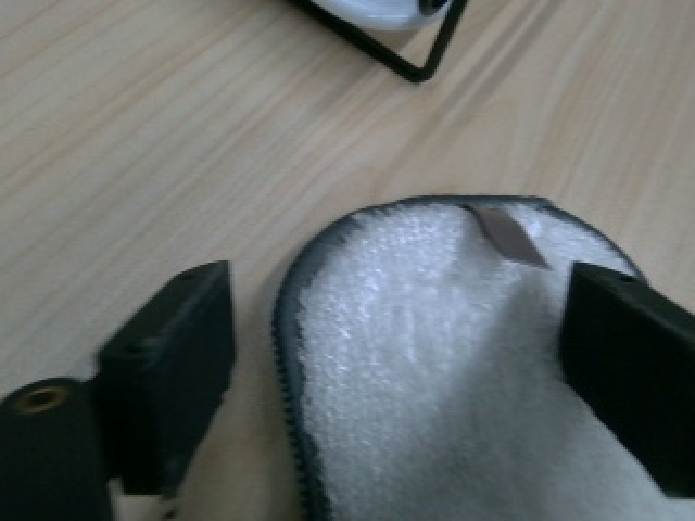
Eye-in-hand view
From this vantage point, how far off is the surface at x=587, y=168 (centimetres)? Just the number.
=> 15
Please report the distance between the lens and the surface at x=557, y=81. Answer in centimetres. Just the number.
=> 16
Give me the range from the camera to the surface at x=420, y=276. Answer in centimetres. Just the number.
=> 11
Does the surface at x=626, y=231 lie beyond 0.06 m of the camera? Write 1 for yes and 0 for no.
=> 1
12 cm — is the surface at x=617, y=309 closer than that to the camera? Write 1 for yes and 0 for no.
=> 1
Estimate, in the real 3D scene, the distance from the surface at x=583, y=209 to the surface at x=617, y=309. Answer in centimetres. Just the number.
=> 7
